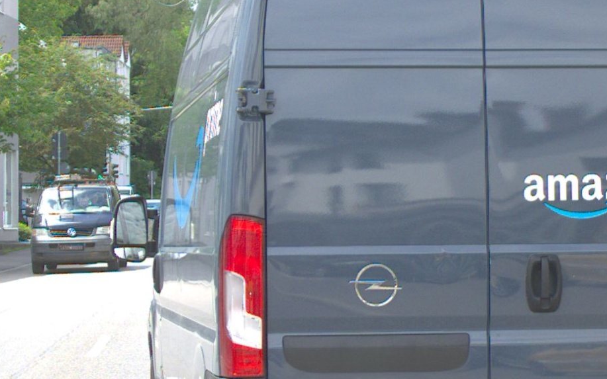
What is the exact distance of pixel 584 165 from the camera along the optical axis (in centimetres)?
825

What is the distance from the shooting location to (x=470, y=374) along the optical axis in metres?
8.24

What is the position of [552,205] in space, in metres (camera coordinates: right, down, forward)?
(0.90, 0.06, 8.23)

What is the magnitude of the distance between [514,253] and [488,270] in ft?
0.46

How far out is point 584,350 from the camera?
324 inches

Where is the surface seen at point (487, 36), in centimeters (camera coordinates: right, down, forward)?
(67, -55, 825)

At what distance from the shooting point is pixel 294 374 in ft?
26.7

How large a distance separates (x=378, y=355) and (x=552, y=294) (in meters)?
0.67

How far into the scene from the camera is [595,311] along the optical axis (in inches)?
325

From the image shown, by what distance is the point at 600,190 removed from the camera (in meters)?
8.29

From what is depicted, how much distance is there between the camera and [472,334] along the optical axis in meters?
8.20

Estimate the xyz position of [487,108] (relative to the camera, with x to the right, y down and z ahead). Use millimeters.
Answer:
(667, -290, 8222)

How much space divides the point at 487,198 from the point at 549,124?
348 mm

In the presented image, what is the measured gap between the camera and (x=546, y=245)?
8281 millimetres

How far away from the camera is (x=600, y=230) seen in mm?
8249
